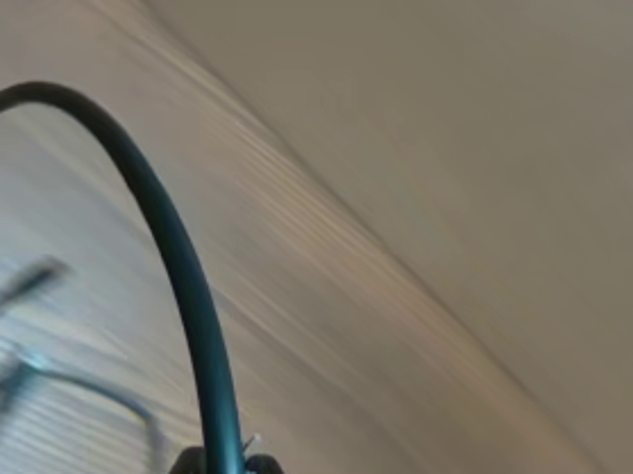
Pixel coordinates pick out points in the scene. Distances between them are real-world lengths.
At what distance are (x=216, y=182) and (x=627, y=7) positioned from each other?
0.336m

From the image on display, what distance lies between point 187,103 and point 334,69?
130 mm

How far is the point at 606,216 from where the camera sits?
2.058 feet

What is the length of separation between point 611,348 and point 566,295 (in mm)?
90

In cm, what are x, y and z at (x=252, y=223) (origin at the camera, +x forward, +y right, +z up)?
(65.8, -5.8, 1.2)

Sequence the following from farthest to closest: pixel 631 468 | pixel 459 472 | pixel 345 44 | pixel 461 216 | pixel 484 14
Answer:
pixel 631 468, pixel 459 472, pixel 461 216, pixel 345 44, pixel 484 14

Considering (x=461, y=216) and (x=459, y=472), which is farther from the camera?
(x=459, y=472)

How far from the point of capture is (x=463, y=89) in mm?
573

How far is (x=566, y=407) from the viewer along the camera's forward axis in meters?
0.911

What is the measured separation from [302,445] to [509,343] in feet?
0.967

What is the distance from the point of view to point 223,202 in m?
0.639

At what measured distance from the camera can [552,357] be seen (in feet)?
2.736

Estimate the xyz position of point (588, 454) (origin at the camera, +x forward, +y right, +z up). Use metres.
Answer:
(0.984, 0.344, -0.278)

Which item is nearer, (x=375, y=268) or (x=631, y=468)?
(x=375, y=268)

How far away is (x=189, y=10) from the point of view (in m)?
0.606

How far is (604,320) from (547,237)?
12.9 centimetres

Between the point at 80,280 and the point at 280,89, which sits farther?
the point at 280,89

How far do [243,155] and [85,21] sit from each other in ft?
0.590

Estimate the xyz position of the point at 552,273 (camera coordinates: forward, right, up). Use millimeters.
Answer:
(715, 218, -34)

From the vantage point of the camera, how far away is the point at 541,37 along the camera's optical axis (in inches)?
20.17

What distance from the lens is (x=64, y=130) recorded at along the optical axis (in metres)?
0.544

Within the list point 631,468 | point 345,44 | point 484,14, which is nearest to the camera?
point 484,14

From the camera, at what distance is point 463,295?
0.799 metres
